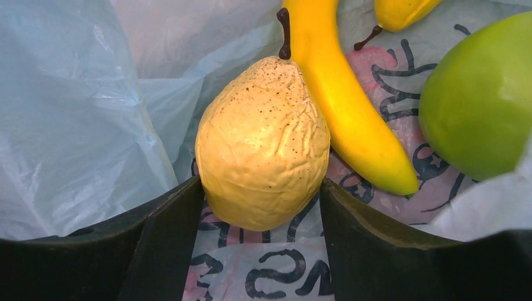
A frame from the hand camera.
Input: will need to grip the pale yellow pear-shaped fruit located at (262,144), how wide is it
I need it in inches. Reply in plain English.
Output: The breadth of the pale yellow pear-shaped fruit located at (262,144) is about 2.5 inches.
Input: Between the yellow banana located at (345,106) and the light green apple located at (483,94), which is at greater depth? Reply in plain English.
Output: Of the yellow banana located at (345,106) and the light green apple located at (483,94), the one sitting further away is the yellow banana.
